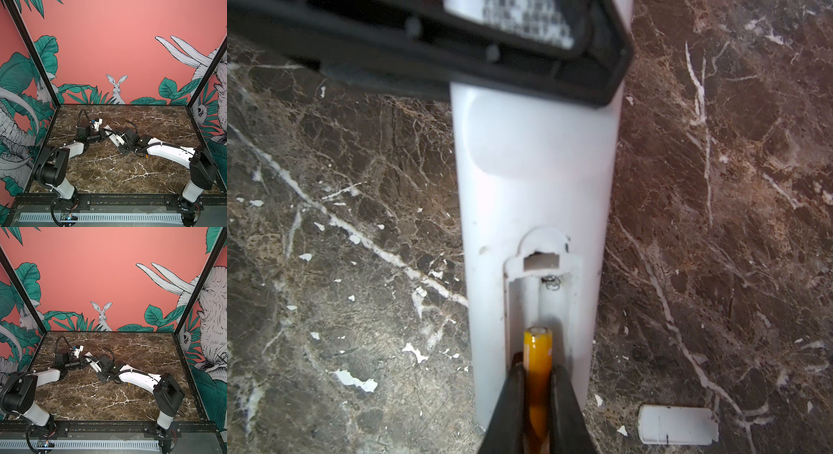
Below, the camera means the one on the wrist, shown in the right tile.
- Which is the closer of the two, the battery at 538,345 or the spot at 289,362? Tell me briefly.
- That would be the battery at 538,345.
- Please tell me whether the spot at 268,211 or the spring at 552,283 is farther from the camera. Tell me briefly.
- My answer is the spot at 268,211.
- From this vantage point, how far off is the spot at 259,230? Tell me briefly.
- About 196 mm from the camera.
- Check whether the spot at 673,34 lies at a greater depth than the spot at 681,345. Return a boolean.
- true
- Between the spring at 552,283 and the battery at 538,345, what's the distance? Tell me briefly.
- That's roughly 20 mm.
